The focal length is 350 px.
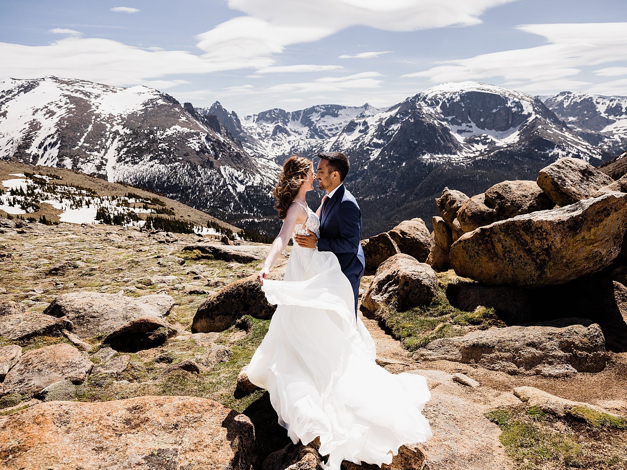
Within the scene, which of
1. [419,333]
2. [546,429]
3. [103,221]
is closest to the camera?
[546,429]

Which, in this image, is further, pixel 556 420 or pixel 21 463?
pixel 556 420

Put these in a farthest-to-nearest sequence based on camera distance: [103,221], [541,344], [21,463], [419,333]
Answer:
[103,221] → [419,333] → [541,344] → [21,463]

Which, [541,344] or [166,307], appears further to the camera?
[166,307]

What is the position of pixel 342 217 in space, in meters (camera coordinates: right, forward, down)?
(0.51, 6.13, -0.30)

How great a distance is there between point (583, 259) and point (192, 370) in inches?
435

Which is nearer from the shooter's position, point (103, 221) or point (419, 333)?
point (419, 333)

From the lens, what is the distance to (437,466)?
509cm

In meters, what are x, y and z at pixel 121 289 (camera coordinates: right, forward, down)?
(-7.58, 14.01, 2.16)

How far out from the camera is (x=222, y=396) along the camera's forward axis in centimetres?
712

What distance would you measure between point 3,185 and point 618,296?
7280 cm

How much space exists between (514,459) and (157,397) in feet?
18.4

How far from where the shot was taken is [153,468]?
14.4 ft

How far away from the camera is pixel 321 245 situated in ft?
20.8

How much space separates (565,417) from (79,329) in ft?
36.8

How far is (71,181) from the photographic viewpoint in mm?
77093

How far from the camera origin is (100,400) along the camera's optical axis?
654 centimetres

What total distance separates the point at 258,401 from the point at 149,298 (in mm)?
7397

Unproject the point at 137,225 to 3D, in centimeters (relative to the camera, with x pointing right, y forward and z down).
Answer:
(-2186, 4400, -119)

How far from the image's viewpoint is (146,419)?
204 inches

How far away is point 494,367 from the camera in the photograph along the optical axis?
837 centimetres

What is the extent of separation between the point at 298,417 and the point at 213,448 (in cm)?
122

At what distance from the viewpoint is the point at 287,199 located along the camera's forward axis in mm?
6185
